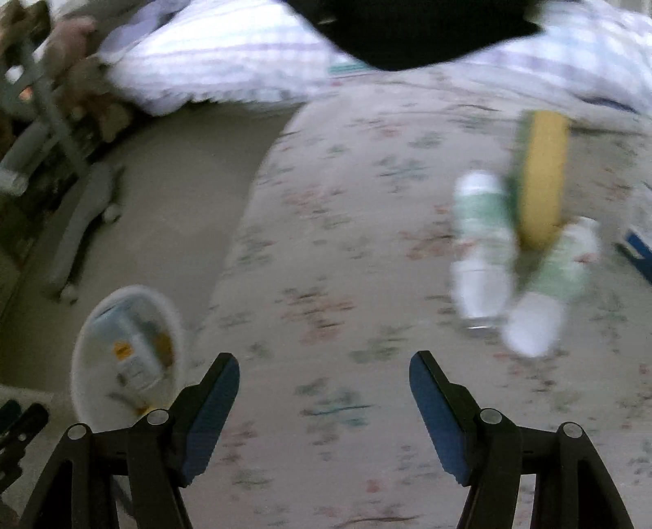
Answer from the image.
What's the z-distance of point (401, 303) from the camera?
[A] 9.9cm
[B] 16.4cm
B
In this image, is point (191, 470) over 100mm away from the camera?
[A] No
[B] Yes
A
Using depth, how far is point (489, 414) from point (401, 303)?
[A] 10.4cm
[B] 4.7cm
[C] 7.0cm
A
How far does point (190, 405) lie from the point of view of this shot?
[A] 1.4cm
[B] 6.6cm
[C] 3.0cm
B
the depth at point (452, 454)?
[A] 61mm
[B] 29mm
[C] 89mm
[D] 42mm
A
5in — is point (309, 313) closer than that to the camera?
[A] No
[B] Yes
A
